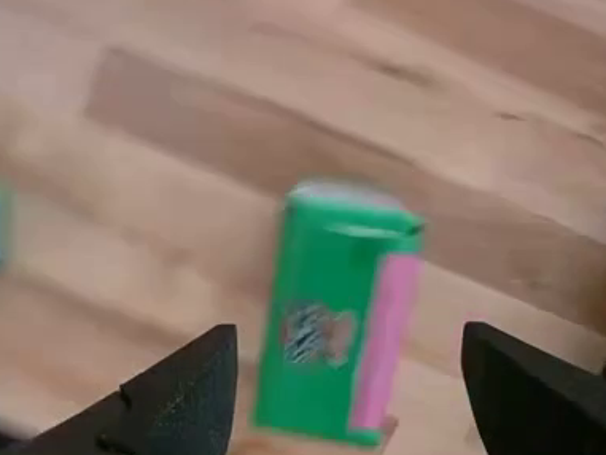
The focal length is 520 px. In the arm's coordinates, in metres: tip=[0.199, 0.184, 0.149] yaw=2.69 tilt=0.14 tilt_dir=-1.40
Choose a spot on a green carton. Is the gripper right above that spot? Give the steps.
Green carton: pixel (336, 314)
Spot straight below the gripper: (356, 290)
Error right in the picture ≈ -0.005 m
Error up in the picture ≈ -0.007 m
Picture right, in the arm's axes = (cos(yaw), sin(yaw)) = (cos(2.69), sin(2.69)) = (-0.900, 0.436)
Picture up, in the arm's axes = (-sin(yaw), cos(yaw)) = (-0.436, -0.900)
Move = error right × picture right + error up × picture up = -0.005 × (-0.900, 0.436) + (-0.007) × (-0.436, -0.900) = (0.008, 0.004) m
Target = tip + move = (0.199, 0.184) + (0.008, 0.004) = (0.207, 0.188) m
Distance to move = √(0.008² + 0.004²) = 0.009 m
Lined up (within 0.02 m)? 0.009 < 0.02, so yes
